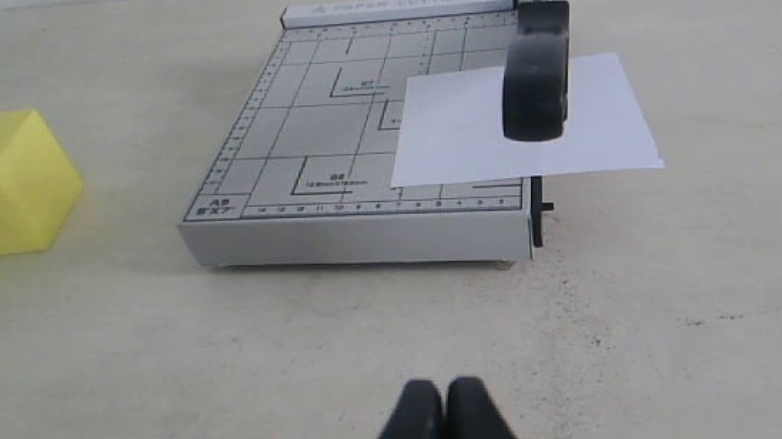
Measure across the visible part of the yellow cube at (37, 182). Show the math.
Actual size ≈ 8.2 cm
Opposite edges: (37, 111), (37, 250)
Size in the image = 250 - 111 = 139 px
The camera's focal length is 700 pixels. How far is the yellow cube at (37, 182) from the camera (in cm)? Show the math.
Distance = focal length · actual size / size in the image = 700 · 8.2 / 139 = 41.3 cm
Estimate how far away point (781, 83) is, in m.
0.436
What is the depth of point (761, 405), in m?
0.282
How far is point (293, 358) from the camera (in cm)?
33.1
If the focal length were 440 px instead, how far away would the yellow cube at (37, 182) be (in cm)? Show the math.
Distance = focal length · actual size / size in the image = 440 · 8.2 / 139 = 26.0 cm
